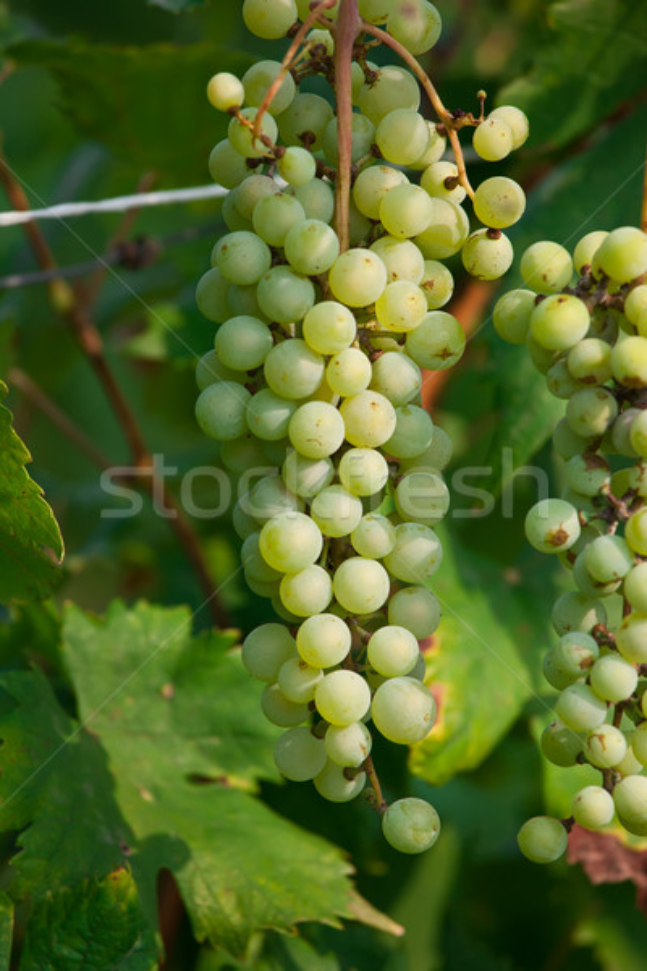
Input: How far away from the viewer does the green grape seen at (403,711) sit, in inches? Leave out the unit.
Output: 13.4
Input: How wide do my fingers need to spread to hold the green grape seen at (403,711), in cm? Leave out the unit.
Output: 1.5
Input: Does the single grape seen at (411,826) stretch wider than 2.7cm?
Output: No
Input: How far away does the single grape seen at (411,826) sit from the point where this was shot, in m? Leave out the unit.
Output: 0.336
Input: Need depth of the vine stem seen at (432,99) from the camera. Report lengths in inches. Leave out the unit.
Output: 13.7
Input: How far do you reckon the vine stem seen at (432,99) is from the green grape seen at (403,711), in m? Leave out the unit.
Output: 0.138
